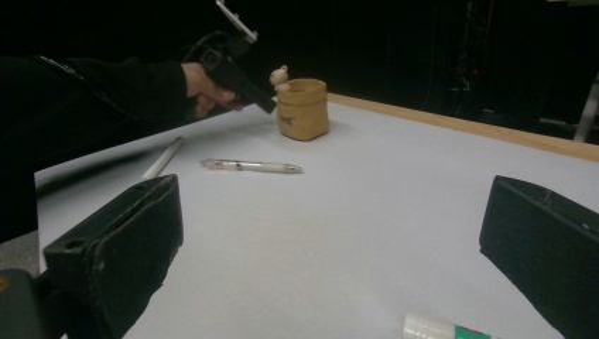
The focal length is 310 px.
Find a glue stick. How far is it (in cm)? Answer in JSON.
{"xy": [418, 324], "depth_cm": 16.9}
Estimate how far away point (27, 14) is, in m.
0.79
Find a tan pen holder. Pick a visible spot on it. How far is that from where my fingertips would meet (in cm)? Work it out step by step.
Where the fingertips would meet: pixel (323, 187), depth ≈ 11.2 cm
Tan pen holder: pixel (303, 115), depth ≈ 44.9 cm
Ahead = object depth - fingertip depth = 44.9 - 11.2 = 33.7 cm
Right of the fingertips ≈ -0.3 cm
Down from the fingertips ≈ -8.5 cm
Total distance = √(ahead² + right² + down²) = √(33.7² + (-0.3)² + (-8.5)²) = 34.8 cm
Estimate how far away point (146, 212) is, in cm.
7.0
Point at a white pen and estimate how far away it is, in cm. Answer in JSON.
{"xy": [212, 164], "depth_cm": 42.0}
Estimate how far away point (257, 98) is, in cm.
48.4
